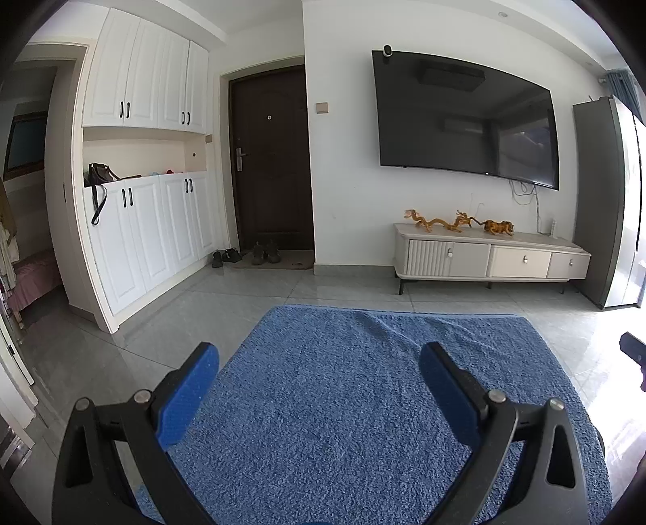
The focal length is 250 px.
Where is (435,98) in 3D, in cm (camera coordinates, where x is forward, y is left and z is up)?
(125.5, -79.2, 119.4)

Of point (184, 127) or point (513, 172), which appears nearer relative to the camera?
point (513, 172)

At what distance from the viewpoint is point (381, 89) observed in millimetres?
1293

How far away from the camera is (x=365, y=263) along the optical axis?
183.4cm

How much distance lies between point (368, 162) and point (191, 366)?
1.722m

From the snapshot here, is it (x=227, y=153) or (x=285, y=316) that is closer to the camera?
(x=285, y=316)

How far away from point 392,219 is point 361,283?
50.6 cm

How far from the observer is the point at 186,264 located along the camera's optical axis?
6.605 ft

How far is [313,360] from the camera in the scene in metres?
0.384

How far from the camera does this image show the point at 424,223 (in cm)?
150.5

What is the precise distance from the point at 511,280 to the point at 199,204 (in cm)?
273.5

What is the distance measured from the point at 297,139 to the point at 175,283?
173.3 cm

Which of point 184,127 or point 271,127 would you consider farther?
point 271,127

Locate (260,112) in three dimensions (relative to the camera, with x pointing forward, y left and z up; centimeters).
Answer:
(212.0, 60.7, 163.9)

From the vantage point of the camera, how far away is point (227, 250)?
7.879 feet

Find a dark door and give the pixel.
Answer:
(271, 162)

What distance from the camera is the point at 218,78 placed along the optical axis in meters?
1.828

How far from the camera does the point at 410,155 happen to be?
1441mm
